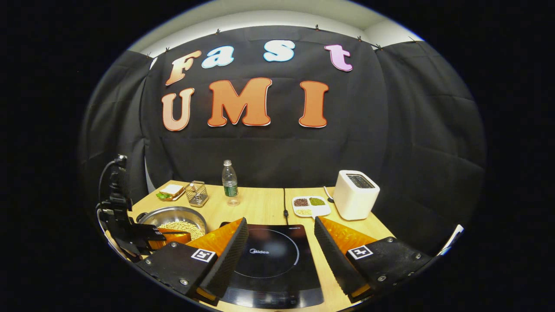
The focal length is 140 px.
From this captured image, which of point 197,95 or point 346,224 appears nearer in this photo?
point 346,224

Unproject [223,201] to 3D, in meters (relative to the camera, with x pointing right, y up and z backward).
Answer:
(-0.271, -0.235, -0.616)

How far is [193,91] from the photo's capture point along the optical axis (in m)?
0.646

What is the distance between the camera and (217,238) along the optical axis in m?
0.093

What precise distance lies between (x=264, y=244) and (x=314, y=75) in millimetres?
940

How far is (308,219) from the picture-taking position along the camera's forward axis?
483 millimetres

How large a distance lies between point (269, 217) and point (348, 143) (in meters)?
0.662

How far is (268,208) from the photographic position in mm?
574

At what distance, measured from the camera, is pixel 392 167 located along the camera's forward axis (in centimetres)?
69.5

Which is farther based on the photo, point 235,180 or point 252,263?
point 235,180

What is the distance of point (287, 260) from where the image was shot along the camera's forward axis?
0.824 feet

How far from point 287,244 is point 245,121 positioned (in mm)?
689

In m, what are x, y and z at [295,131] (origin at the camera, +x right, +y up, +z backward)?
(0.092, 0.179, -0.763)

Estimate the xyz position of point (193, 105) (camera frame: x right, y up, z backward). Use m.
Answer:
(-0.523, 0.373, -0.682)

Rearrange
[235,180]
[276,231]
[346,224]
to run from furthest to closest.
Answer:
1. [235,180]
2. [346,224]
3. [276,231]

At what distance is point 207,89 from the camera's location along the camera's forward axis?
2.170 ft

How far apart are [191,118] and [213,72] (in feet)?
1.179

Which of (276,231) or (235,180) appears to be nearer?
(276,231)

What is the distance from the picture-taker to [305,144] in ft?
2.577

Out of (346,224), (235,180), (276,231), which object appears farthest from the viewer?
(235,180)

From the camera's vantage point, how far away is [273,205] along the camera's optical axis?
23.73 inches

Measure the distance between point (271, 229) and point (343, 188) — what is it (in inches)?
12.84

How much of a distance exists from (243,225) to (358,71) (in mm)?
1090
